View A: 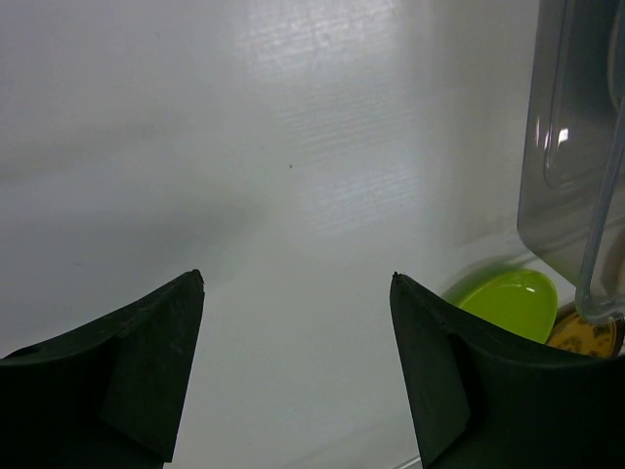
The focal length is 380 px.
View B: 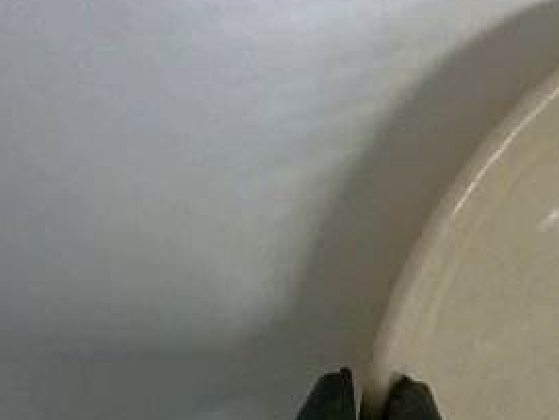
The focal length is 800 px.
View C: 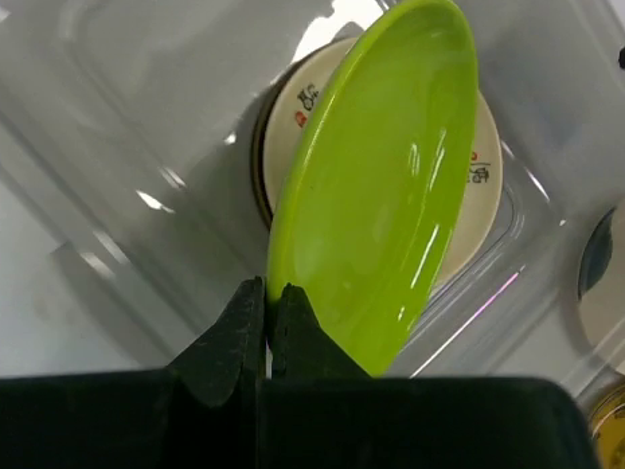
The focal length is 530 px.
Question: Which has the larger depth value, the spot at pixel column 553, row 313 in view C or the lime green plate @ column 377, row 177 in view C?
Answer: The spot at pixel column 553, row 313 in view C.

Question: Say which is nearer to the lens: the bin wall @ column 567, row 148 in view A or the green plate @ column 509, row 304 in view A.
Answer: The bin wall.

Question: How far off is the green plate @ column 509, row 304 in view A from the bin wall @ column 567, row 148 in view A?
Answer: 146 millimetres.

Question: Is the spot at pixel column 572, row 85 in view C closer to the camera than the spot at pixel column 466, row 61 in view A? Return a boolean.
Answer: False

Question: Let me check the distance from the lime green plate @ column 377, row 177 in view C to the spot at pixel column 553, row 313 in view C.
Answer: 288 millimetres.

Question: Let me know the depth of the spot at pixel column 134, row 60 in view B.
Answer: 127 millimetres.

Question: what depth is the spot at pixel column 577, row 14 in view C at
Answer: 411 millimetres.

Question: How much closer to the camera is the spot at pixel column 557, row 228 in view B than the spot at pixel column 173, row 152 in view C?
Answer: 175 millimetres.

